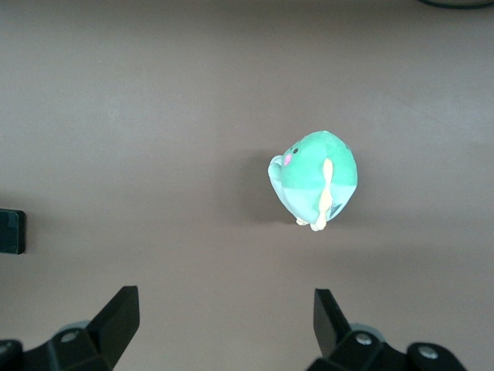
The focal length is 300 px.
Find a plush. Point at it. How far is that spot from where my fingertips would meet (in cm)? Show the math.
Where the fingertips would meet: pixel (229, 295), depth ~ 16.4 cm
Plush: pixel (314, 178), depth ~ 38.3 cm
Ahead = object depth - fingertip depth = 38.3 - 16.4 = 21.9 cm
Right of the fingertips ~ 9.5 cm
Down from the fingertips ~ -7.1 cm
Straight-line distance = sqrt(ahead**2 + right**2 + down**2) = sqrt(21.9**2 + 9.5**2 + (-7.1)**2) = 24.9 cm
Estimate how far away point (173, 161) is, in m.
0.557
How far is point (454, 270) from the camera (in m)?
0.565
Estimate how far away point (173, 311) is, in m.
0.586
